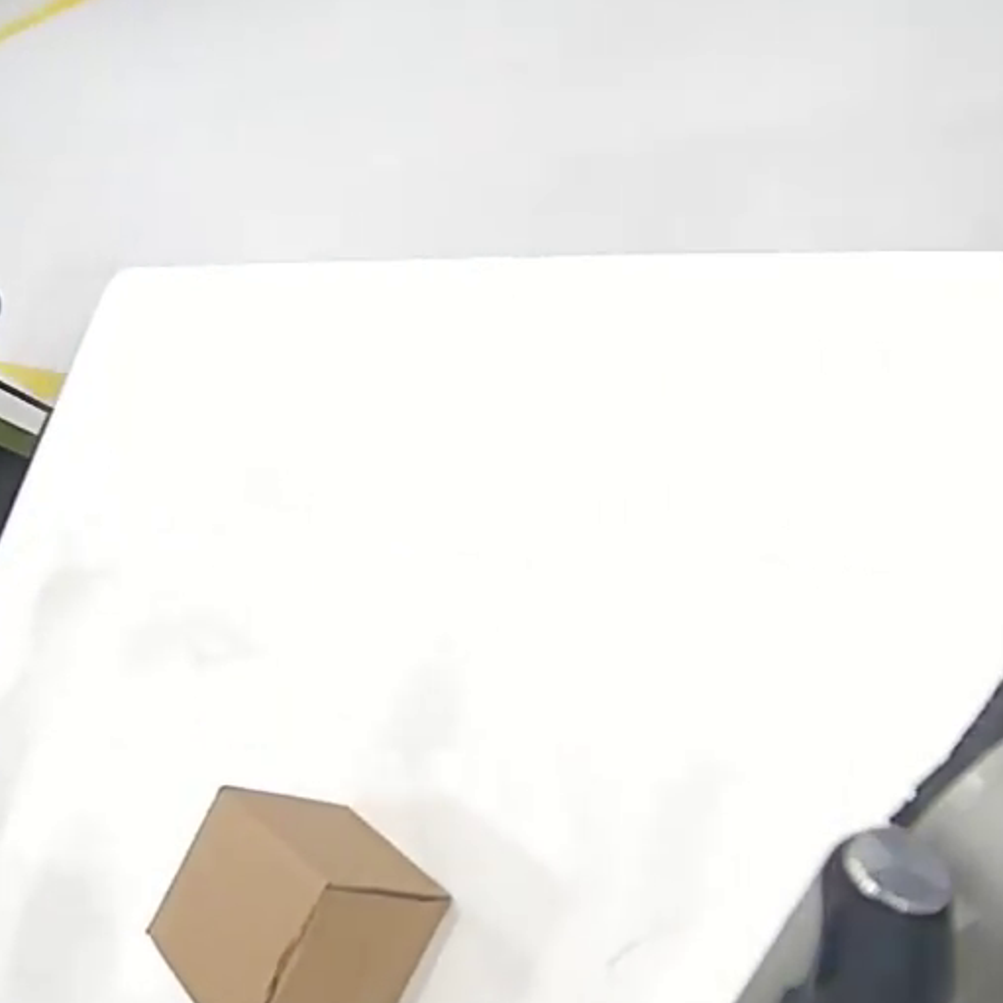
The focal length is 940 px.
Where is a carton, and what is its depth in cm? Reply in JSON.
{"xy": [301, 925], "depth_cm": 36.4}
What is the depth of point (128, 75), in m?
2.54
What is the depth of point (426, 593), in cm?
48.0
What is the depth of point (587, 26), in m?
1.45
